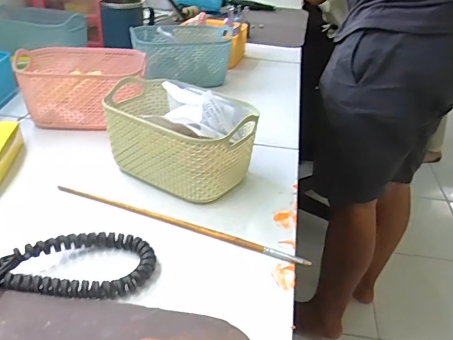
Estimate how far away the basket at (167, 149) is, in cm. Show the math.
Opposite edges: (102, 108), (253, 145)
True size across the view ≈ 18.0 cm
Size in the image = sqrt((253 - 102)^2 + (145 - 108)^2) = 155 px
Focal length ≈ 420 px
Depth = focal length * true size / size in the image = 420 * 18.0 / 155 = 48.8 cm
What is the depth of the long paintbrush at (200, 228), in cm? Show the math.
Opposite edges: (59, 186), (311, 265)
True size across the view ≈ 26.3 cm
Size in the image = sqrt((311 - 59)^2 + (265 - 186)^2) = 264 px
Depth = focal length * true size / size in the image = 420 * 26.3 / 264 = 41.8 cm
